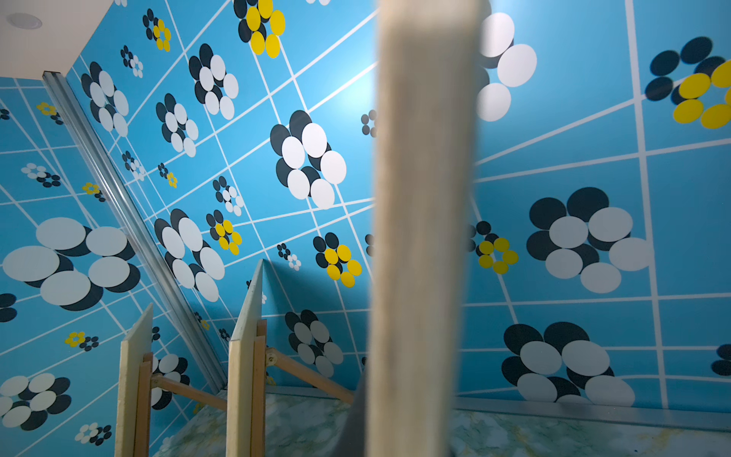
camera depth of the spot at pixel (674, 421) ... 31 centimeters
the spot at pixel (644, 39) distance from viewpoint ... 25 centimeters
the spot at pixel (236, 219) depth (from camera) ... 59 centimeters
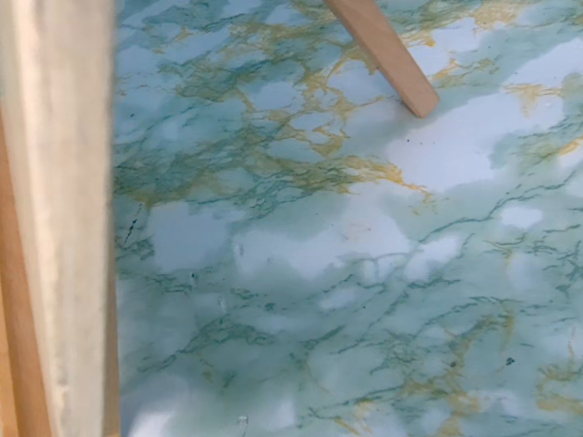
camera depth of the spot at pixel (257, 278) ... 25 centimeters
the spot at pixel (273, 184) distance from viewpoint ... 27 centimeters
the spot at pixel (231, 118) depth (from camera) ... 30 centimeters
